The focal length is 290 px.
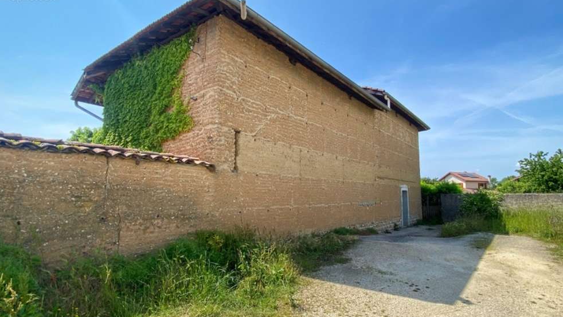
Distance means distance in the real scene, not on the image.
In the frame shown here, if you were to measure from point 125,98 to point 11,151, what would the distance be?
5.13m

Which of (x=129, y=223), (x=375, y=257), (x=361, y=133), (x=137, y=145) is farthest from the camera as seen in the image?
(x=361, y=133)

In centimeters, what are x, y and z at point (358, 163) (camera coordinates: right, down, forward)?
(315, 20, 1176)

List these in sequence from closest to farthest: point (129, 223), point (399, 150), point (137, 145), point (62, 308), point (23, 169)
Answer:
1. point (62, 308)
2. point (23, 169)
3. point (129, 223)
4. point (137, 145)
5. point (399, 150)

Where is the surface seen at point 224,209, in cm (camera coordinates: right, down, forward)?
(-125, 114, 659)

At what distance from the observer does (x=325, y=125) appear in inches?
400

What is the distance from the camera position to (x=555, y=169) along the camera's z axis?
603 inches

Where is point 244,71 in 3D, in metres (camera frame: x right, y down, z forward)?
(-0.89, -2.15, 7.47)

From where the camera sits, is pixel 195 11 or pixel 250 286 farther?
pixel 195 11

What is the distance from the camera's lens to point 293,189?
8567 mm

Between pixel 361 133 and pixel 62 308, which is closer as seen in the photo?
pixel 62 308

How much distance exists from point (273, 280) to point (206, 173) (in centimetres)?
274

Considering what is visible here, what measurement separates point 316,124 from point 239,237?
499 centimetres

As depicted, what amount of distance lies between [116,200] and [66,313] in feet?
6.19

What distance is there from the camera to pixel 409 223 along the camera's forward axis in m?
15.7

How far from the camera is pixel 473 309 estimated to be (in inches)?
158

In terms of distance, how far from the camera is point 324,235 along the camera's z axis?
29.4 feet

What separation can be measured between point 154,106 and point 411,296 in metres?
7.45

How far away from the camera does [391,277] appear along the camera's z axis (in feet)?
17.9

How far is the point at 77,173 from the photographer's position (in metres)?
4.70

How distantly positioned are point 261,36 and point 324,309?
6.67m

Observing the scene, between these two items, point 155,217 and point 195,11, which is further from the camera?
point 195,11

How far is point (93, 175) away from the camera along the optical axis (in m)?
4.84
